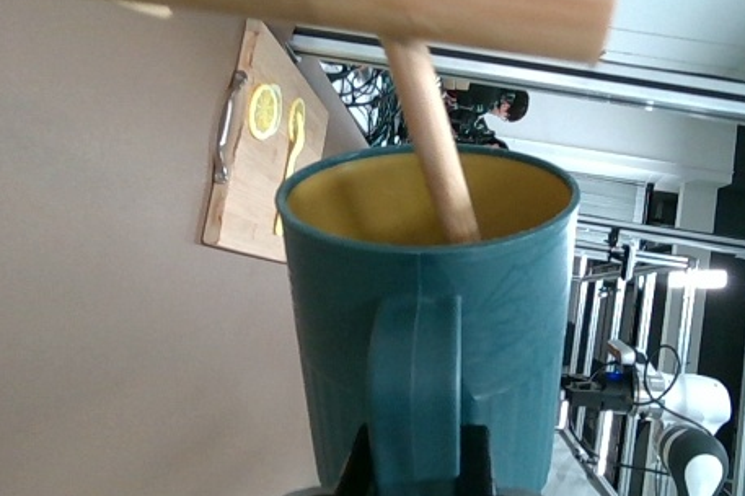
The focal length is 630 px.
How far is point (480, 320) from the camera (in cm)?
14.6
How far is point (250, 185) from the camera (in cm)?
69.2
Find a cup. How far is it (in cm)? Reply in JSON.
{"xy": [429, 335], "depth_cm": 13.3}
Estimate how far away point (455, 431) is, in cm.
12.6
